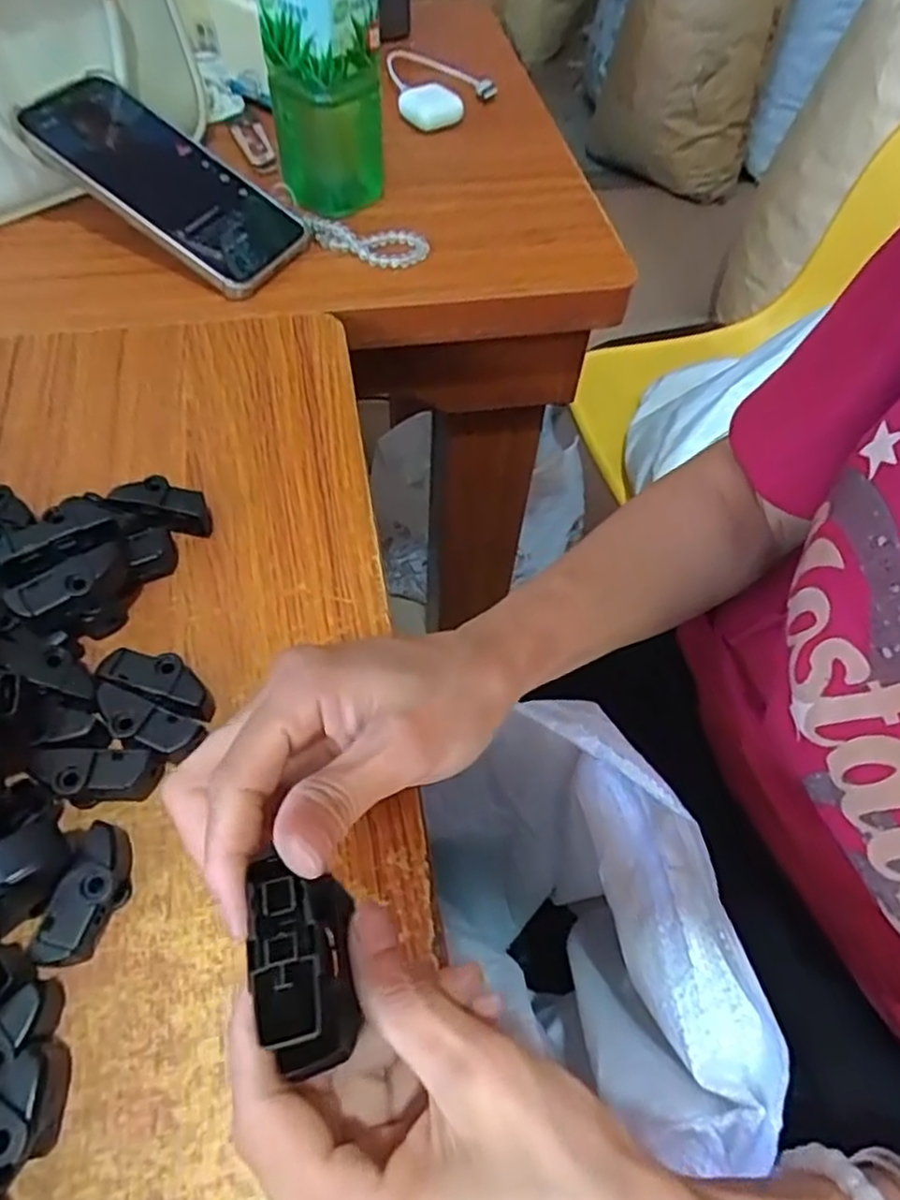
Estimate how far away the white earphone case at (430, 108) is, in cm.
59.4
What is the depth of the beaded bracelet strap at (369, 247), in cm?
48.4
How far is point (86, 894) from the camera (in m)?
0.241
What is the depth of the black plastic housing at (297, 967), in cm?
18.9
